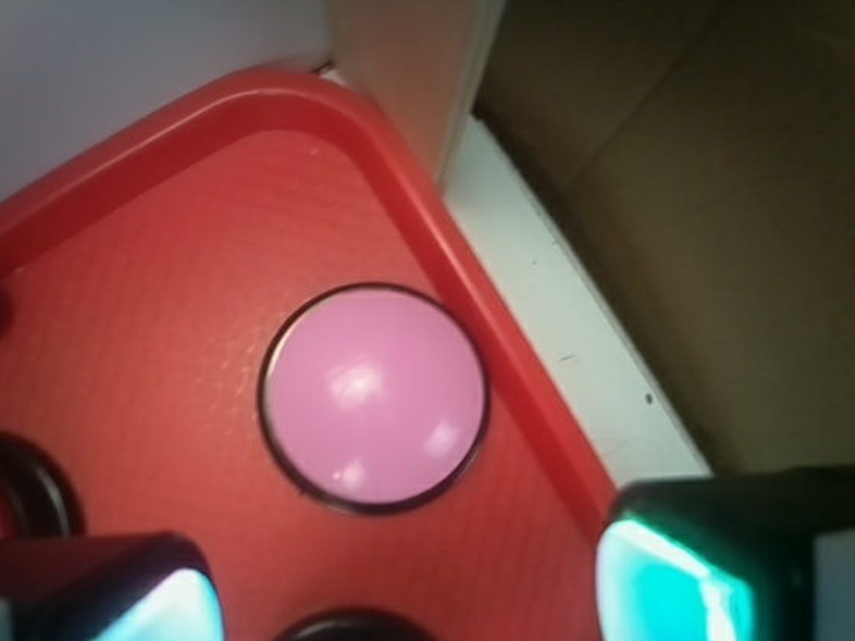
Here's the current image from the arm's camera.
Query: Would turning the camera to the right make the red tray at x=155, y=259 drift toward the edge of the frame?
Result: Yes
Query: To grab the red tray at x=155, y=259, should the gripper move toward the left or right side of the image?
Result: Left
